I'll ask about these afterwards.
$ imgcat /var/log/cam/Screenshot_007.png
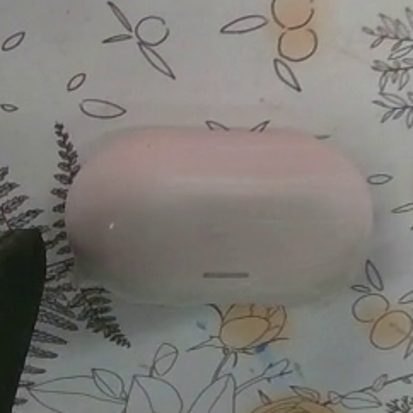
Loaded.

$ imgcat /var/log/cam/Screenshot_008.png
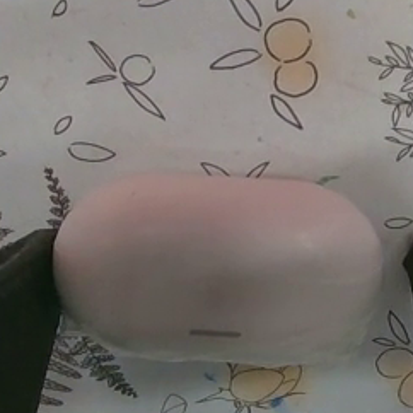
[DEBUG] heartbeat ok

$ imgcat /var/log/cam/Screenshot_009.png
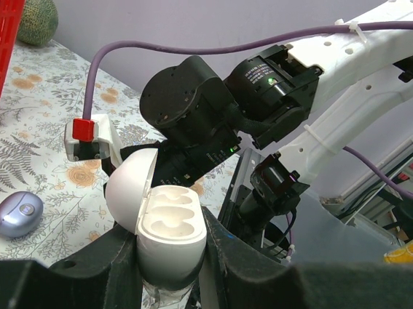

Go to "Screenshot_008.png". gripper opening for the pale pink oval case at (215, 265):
0.04 meters
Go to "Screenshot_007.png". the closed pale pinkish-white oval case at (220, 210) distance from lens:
0.14 meters
